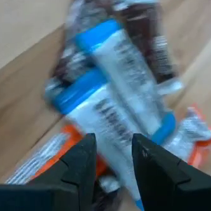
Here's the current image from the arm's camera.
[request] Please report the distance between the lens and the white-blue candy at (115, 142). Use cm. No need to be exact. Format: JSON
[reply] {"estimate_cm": 12}
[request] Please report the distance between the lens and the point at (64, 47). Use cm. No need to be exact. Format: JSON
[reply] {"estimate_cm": 13}
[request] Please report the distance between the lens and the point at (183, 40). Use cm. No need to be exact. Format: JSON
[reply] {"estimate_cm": 18}
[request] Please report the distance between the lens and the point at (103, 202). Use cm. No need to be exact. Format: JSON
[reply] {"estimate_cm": 12}
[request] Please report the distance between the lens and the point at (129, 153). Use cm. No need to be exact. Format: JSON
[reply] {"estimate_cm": 12}
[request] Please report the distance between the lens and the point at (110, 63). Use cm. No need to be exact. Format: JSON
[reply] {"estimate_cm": 12}
